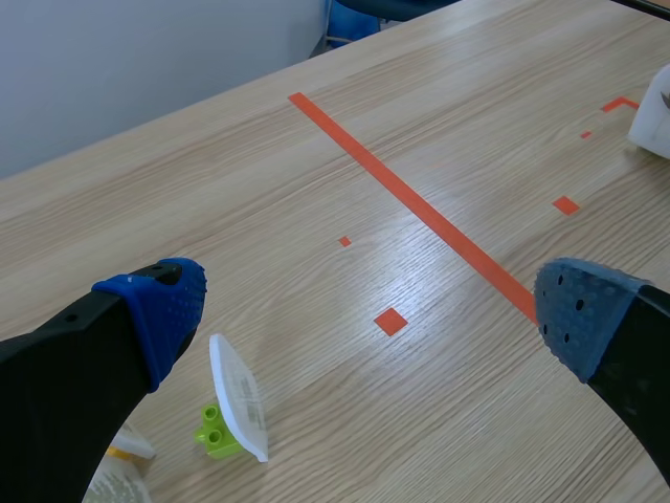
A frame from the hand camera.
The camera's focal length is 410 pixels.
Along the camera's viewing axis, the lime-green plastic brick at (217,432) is 258 millimeters out.
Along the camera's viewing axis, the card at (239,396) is 225 millimeters out.
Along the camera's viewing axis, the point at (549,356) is 302 millimeters out.
